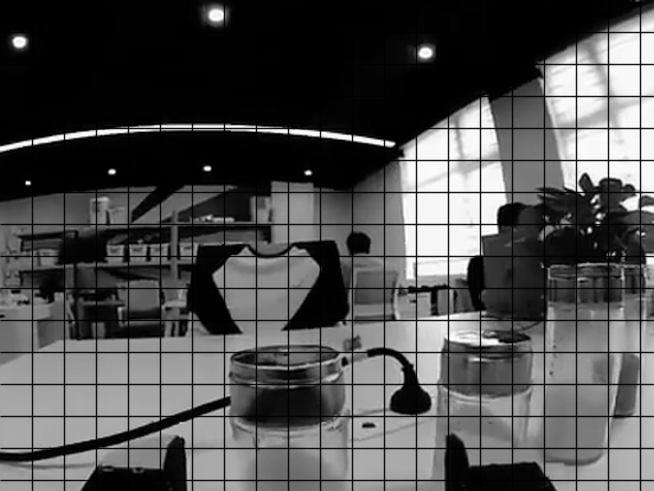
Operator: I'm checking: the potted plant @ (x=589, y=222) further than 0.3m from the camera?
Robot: yes
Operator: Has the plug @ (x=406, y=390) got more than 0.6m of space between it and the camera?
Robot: no
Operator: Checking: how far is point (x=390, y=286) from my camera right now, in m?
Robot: 2.60m
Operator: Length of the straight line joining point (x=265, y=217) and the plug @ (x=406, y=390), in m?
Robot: 4.83m
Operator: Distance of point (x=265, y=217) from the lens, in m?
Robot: 4.96m
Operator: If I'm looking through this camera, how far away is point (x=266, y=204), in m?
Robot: 5.00m
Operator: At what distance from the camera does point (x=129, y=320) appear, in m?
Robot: 3.37m
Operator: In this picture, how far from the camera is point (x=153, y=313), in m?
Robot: 3.66m
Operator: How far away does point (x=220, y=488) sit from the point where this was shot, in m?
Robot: 0.15m
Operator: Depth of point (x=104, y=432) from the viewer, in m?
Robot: 0.20m
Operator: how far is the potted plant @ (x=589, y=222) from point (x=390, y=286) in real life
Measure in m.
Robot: 2.05m
